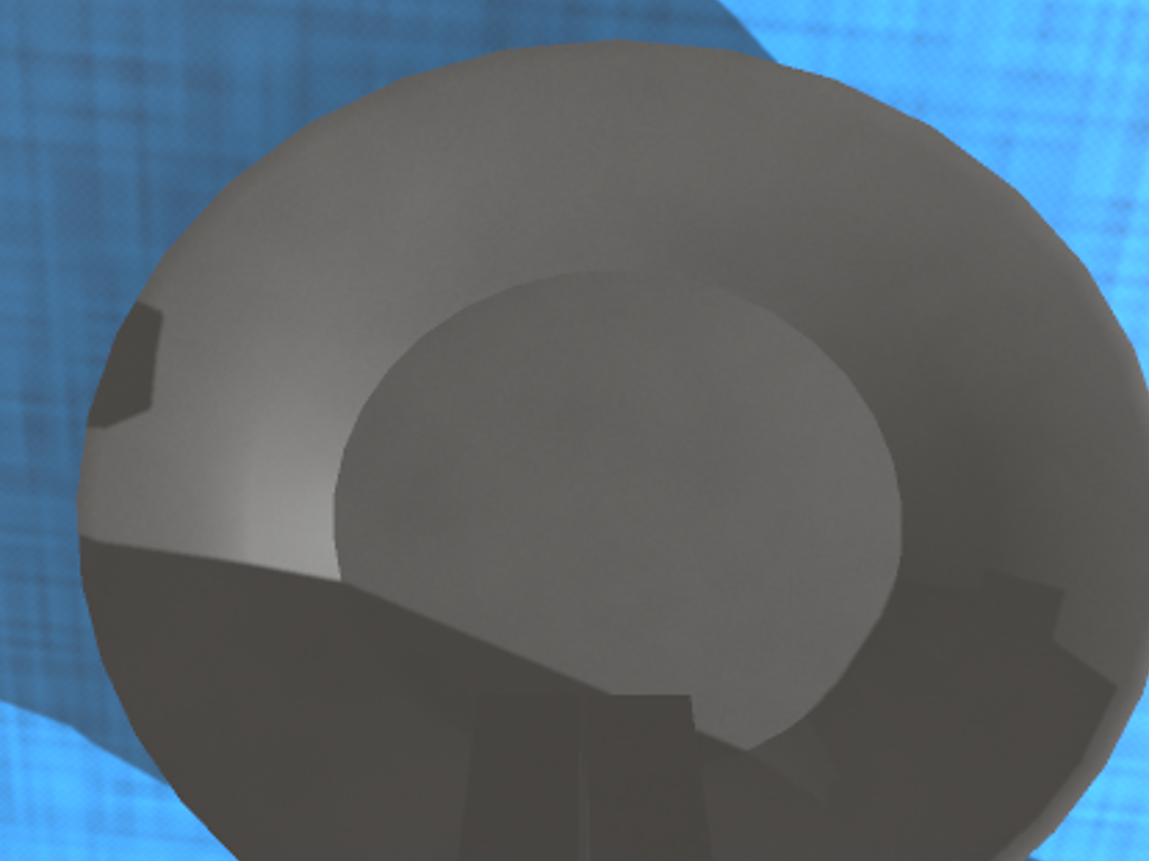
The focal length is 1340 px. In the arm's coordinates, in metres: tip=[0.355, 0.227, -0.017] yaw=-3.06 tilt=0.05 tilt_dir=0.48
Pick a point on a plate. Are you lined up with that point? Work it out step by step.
Plate: at (627, 477)
Spot straight below the gripper: (598, 548)
Error right in the image: about 0.005 m
Error up in the image: about 0.014 m
Image right, in the arm's axes = (cos(yaw), sin(yaw)) = (cos(-3.06), sin(-3.06)) = (-0.997, -0.082)
Image up, in the arm's axes = (-sin(yaw), cos(yaw)) = (0.082, -0.997)
Move = error right * image right + error up * image up = 0.005 * (-0.997, -0.082) + 0.014 * (0.082, -0.997) = (-0.004, -0.014) m
Target = tip + move = (0.355, 0.227) + (-0.004, -0.014) = (0.351, 0.213) m
Distance to move = sqrt((-0.004)^2 + (-0.014)^2) = 0.015 m
Lined up (within 0.02 m)? 0.015 < 0.02, so yes
